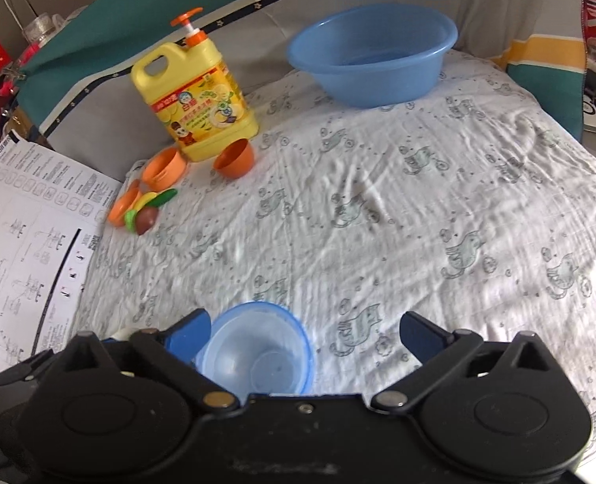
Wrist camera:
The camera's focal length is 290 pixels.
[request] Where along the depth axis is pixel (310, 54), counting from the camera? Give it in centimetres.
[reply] about 43.9cm
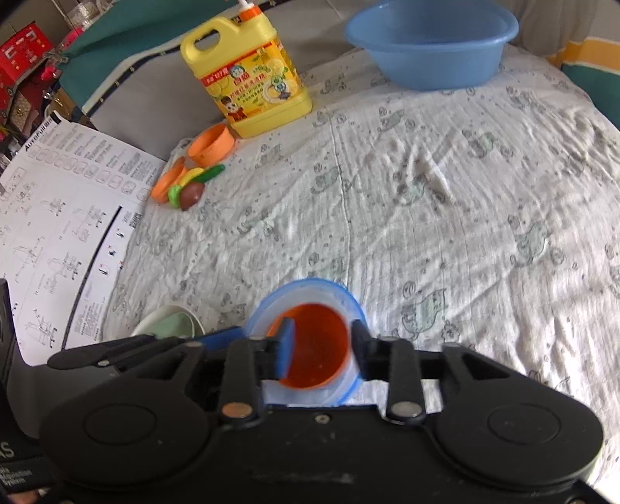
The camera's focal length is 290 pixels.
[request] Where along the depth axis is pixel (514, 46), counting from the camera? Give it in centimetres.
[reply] about 34.8cm
